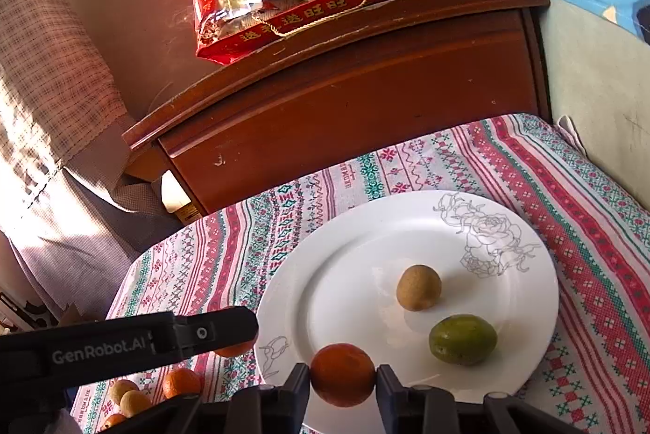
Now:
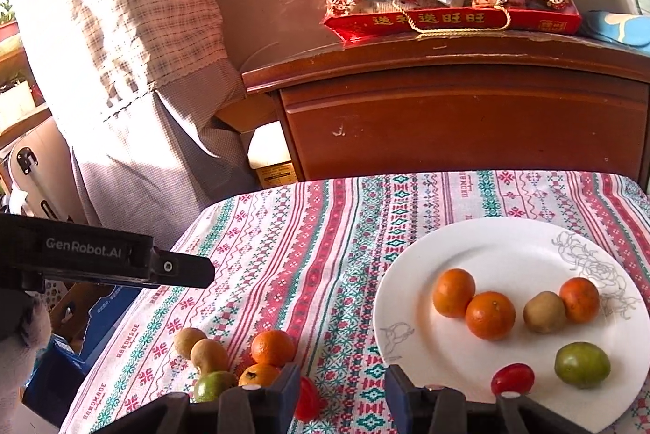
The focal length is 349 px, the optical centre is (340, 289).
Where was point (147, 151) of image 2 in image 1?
[72, 224]
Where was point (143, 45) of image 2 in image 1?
[41, 129]
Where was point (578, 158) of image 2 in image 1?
[462, 110]
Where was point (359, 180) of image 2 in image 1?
[248, 202]
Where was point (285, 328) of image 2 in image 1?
[194, 363]
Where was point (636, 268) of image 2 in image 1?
[539, 208]
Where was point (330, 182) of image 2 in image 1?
[223, 211]
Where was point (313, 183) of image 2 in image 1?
[210, 216]
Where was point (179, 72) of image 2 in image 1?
[80, 143]
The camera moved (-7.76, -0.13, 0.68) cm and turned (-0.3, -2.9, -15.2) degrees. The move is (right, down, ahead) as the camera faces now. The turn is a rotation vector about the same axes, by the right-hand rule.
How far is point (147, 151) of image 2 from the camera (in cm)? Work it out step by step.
Match in image 1: (72, 224)
Lens distortion: too large to triangulate
Depth ≈ 48.8 cm
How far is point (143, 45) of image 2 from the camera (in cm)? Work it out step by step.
Match in image 1: (41, 129)
Lens distortion: too large to triangulate
Depth ≈ 38.1 cm
